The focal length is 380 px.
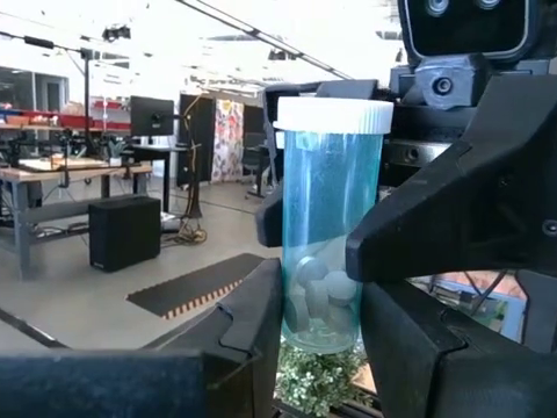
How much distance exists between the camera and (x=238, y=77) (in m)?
5.663

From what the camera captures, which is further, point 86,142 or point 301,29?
point 301,29

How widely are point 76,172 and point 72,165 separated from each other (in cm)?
11.8

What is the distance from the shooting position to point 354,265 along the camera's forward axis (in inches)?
3.39

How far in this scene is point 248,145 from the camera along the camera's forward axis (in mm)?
6511

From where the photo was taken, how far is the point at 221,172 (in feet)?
20.658

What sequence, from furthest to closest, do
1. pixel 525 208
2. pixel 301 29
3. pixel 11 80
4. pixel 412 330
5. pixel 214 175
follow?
pixel 214 175 > pixel 301 29 > pixel 11 80 > pixel 525 208 > pixel 412 330

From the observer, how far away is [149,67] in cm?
529.9

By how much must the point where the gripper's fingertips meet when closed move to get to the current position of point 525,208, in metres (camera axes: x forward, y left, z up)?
(0.001, -0.060, 0.020)

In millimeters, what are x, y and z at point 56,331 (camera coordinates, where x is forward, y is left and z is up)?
(2300, 1345, -743)

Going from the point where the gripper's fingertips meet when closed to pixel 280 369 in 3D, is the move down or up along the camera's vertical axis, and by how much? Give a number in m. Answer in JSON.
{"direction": "down", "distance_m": 0.212}

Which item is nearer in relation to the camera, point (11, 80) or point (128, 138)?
point (128, 138)

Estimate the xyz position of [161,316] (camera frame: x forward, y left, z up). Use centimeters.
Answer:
(257.6, 79.2, -73.2)

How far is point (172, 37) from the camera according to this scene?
5299mm

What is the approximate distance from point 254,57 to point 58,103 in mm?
2694

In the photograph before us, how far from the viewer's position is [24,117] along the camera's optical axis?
371.3 centimetres

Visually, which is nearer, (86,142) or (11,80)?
(86,142)

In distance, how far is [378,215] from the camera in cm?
9.0

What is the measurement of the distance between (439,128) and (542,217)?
0.058 meters

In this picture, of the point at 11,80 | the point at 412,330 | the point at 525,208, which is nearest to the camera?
the point at 412,330

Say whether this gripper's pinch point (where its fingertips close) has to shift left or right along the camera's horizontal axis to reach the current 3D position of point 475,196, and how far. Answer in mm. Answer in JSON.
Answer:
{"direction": "right", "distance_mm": 40}

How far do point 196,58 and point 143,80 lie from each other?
0.818 meters

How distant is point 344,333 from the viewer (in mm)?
93

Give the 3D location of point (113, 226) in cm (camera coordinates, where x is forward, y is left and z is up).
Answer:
(313.2, 135.8, -14.9)

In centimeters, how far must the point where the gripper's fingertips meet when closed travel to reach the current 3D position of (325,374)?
48.1

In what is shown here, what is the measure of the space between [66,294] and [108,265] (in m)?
0.455

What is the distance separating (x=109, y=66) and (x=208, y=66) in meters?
1.321
